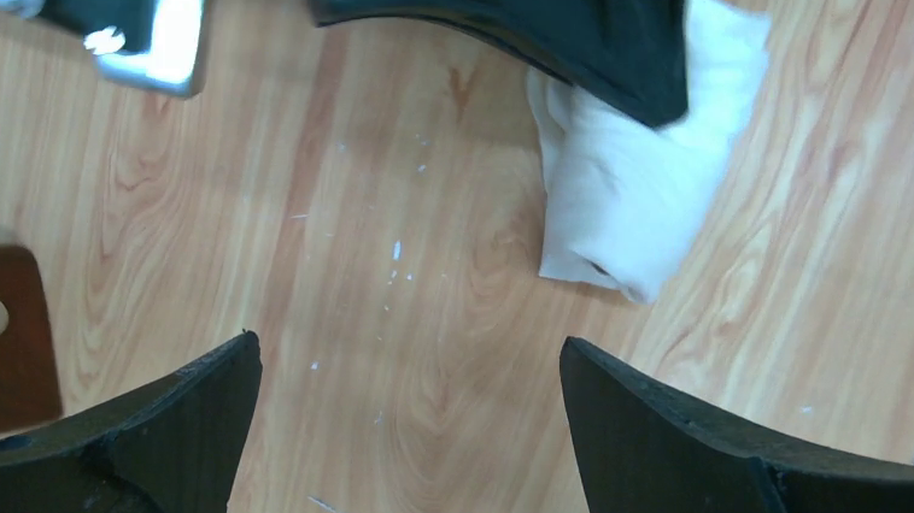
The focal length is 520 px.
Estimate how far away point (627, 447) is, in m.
0.10
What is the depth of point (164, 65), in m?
0.13
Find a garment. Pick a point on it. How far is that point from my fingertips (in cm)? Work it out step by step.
Where the fingertips would meet: at (410, 346), depth ≈ 14.9 cm
Garment: at (631, 175), depth ≈ 16.7 cm
Ahead = object depth - fingertip depth = 16.7 - 14.9 = 1.8 cm
Right of the fingertips ≈ 7.1 cm
Down from the fingertips ≈ -5.3 cm
Distance = √(ahead² + right² + down²) = √(1.8² + 7.1² + (-5.3)²) = 9.0 cm
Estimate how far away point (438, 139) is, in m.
0.23
